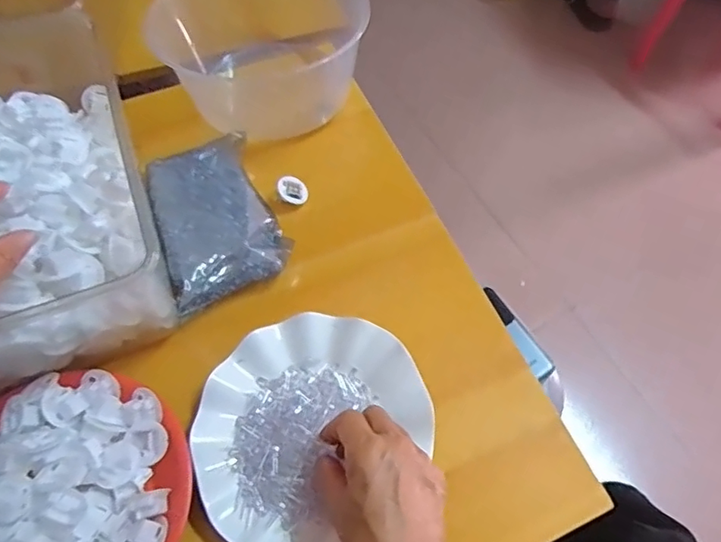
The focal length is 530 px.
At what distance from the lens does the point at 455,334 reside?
0.482 m

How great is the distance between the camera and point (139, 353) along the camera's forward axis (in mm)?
491

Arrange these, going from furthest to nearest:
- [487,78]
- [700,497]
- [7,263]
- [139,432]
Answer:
[487,78] > [700,497] > [139,432] > [7,263]

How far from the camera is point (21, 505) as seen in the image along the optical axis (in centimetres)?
37.6

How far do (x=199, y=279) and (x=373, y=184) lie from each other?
213 mm

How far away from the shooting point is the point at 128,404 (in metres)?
0.424

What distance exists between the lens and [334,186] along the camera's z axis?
57.4 centimetres

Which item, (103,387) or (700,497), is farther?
(700,497)

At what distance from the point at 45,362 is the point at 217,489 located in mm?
171

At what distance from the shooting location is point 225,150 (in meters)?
0.550

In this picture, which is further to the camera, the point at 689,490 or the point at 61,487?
the point at 689,490

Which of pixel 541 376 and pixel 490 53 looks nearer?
pixel 541 376

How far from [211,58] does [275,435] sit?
45.8 centimetres

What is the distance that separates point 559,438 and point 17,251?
0.425m

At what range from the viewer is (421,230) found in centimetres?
53.3

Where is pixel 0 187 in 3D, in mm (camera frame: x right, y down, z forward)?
(-258, -60, 388)

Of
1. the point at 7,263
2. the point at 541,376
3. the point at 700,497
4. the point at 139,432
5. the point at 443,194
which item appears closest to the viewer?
the point at 7,263

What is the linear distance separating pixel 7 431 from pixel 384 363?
0.959 feet

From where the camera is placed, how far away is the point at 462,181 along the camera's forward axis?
3.999 feet

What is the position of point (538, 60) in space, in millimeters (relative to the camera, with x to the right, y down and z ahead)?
(469, -552, 1359)

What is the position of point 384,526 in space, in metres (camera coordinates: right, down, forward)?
(0.015, 0.147, 0.314)

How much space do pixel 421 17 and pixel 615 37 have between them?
62.7 centimetres

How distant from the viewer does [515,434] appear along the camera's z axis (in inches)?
17.21
